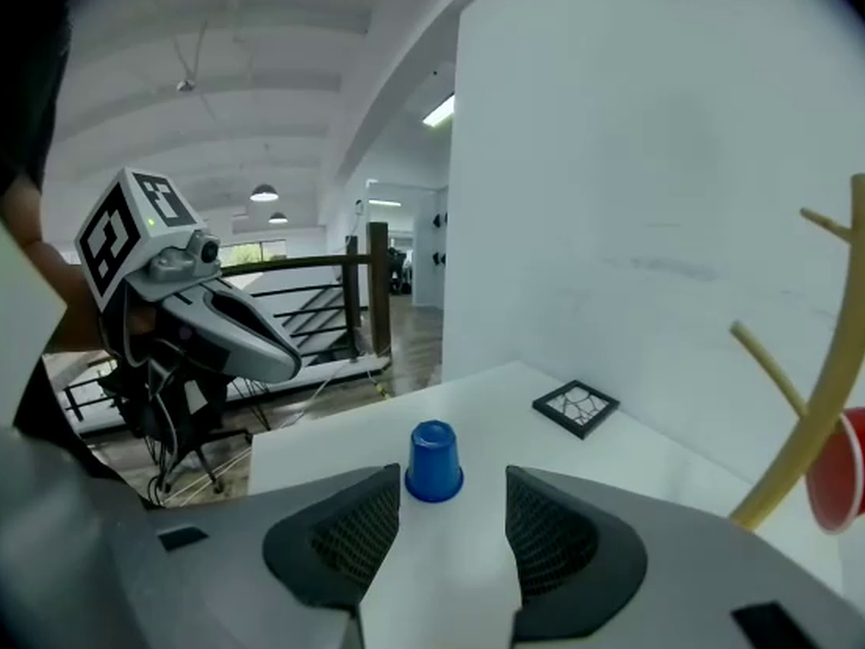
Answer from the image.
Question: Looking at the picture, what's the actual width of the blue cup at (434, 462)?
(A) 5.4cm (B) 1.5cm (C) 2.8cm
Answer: (A) 5.4cm

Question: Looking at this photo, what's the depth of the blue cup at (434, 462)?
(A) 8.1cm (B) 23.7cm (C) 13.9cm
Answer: (B) 23.7cm

